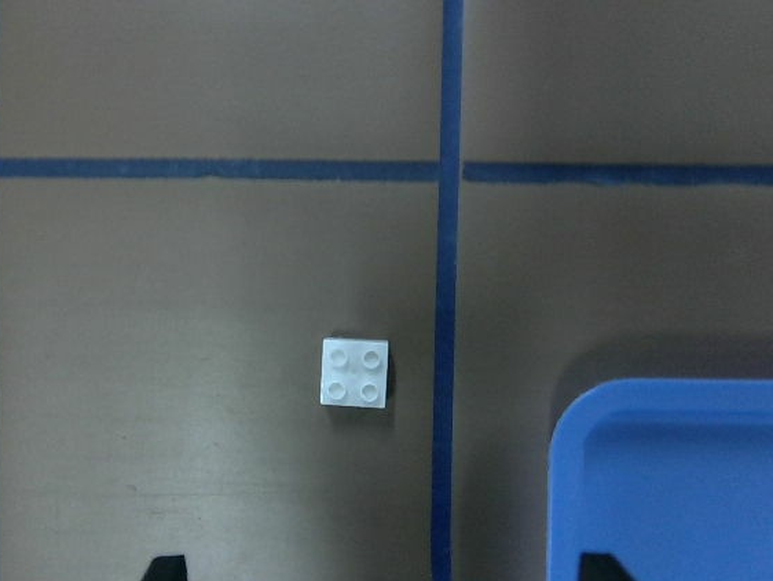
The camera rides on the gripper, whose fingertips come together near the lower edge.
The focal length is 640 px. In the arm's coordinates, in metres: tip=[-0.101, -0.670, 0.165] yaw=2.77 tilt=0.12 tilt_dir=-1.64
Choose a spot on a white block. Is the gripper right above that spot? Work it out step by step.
White block: at (352, 364)
Where the gripper would land: (375, 444)
Offset right in the image: about -0.011 m
Offset up in the image: about 0.042 m
Image right, in the arm's axes = (cos(yaw), sin(yaw)) = (cos(2.77), sin(2.77)) = (-0.932, 0.363)
Image up, in the arm's axes = (-sin(yaw), cos(yaw)) = (-0.363, -0.932)
Move = offset right * image right + offset up * image up = -0.011 * (-0.932, 0.363) + 0.042 * (-0.363, -0.932) = (-0.005, -0.043) m
New position = tip + move = (-0.101, -0.670) + (-0.005, -0.043) = (-0.106, -0.713) m
Distance to move = sqrt((-0.005)^2 + (-0.043)^2) = 0.043 m
Lined up (within 0.02 m)? 0.043 >= 0.02, so no
